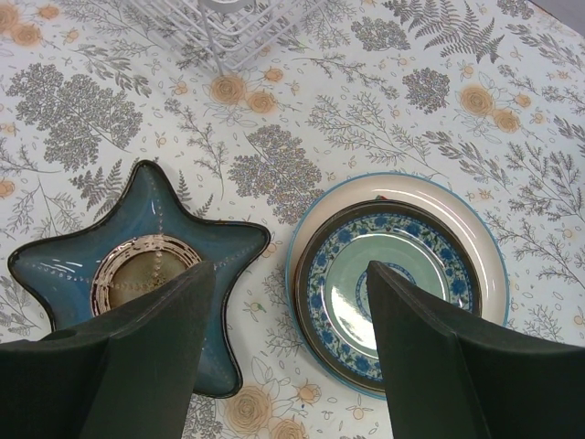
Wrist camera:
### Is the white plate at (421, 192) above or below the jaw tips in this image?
above

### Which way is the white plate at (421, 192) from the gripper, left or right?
right

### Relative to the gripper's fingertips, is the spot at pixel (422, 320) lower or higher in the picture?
lower

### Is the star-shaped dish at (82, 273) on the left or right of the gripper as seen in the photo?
left

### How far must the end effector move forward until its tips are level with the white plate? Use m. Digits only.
0.168

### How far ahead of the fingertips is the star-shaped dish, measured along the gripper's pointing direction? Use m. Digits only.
0.089

